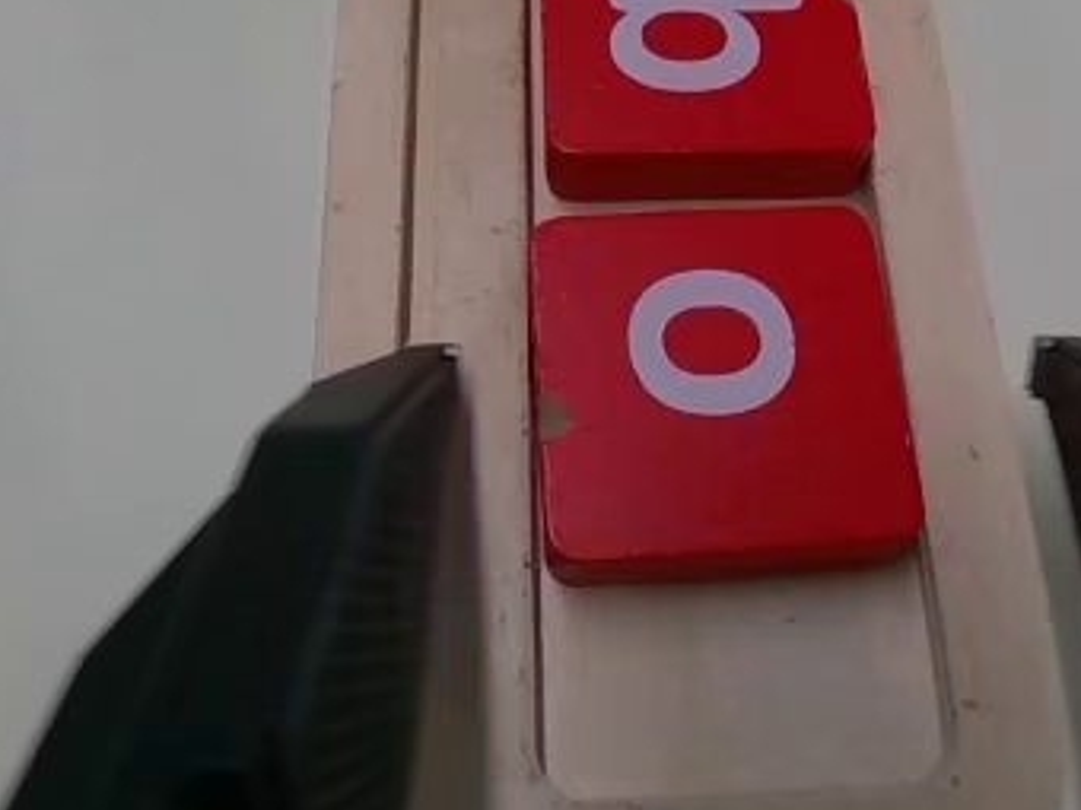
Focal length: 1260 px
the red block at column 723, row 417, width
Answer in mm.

Width-wise, the red block at column 723, row 417 comes in at 31mm.

